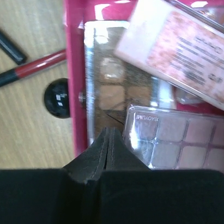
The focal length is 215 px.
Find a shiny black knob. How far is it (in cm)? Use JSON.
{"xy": [57, 98], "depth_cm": 15.3}
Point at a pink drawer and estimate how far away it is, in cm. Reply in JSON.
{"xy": [74, 53], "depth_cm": 13.7}
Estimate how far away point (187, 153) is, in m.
0.15
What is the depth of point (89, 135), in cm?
16.1
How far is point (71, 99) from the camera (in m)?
0.14
